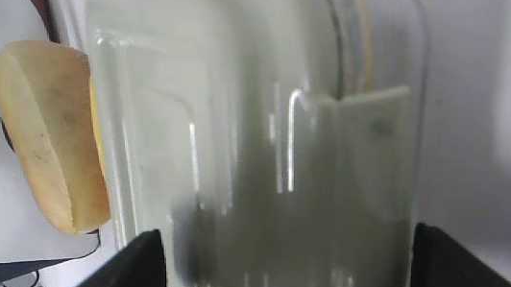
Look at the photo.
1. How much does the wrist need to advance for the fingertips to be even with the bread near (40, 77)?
15.9 cm along the approach axis.
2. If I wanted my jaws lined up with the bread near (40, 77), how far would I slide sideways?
13.1 cm left or so.
